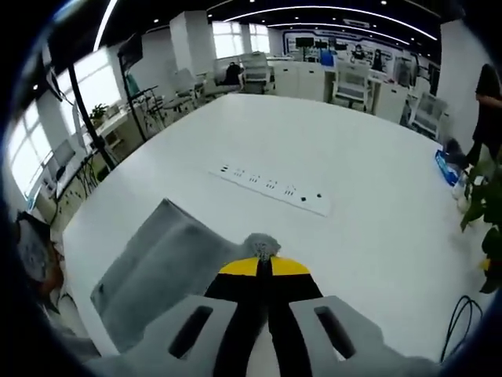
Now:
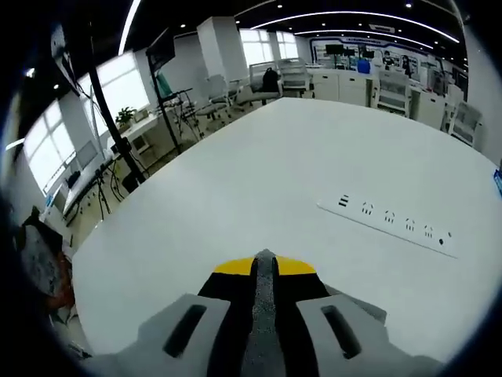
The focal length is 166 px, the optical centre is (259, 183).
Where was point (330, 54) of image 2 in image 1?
[299, 47]
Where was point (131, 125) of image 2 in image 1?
[104, 121]
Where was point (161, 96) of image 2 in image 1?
[130, 95]
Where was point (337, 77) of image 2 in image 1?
[297, 69]
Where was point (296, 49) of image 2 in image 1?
[268, 41]
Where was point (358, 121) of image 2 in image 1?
[276, 111]
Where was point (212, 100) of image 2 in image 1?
[178, 93]
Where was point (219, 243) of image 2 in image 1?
[151, 196]
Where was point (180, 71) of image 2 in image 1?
[151, 65]
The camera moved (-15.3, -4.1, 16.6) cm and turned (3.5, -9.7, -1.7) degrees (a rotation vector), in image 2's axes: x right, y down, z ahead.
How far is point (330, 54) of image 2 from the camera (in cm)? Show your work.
Same point in image 1: (299, 47)
Lens distortion: too large to triangulate
Depth: about 355.5 cm
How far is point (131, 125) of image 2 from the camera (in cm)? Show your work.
Same point in image 1: (104, 121)
Lens distortion: too large to triangulate
Depth: about 191.5 cm
